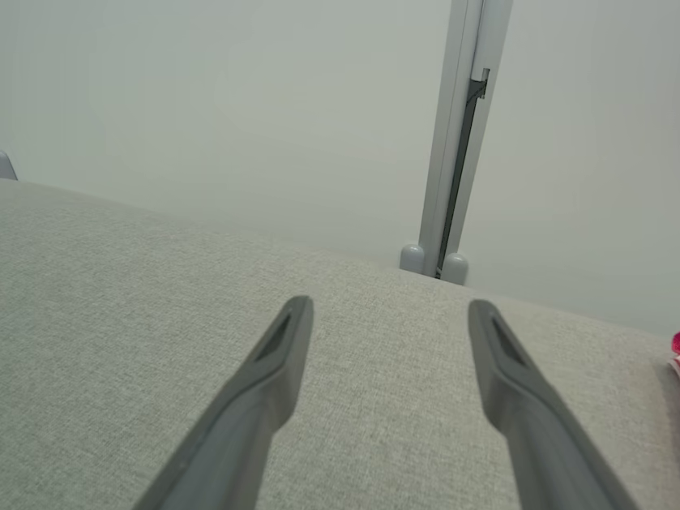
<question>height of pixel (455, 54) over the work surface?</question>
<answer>155 mm</answer>
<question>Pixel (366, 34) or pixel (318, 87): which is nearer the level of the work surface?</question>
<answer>Pixel (318, 87)</answer>
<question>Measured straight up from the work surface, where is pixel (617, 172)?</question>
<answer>55 mm</answer>
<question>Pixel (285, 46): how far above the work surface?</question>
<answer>140 mm</answer>
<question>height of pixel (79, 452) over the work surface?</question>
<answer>0 mm</answer>
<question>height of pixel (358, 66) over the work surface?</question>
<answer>127 mm</answer>
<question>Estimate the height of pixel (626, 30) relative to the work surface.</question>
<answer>201 mm</answer>
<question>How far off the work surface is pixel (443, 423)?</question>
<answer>0 mm</answer>
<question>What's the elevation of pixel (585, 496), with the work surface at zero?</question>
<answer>113 mm</answer>
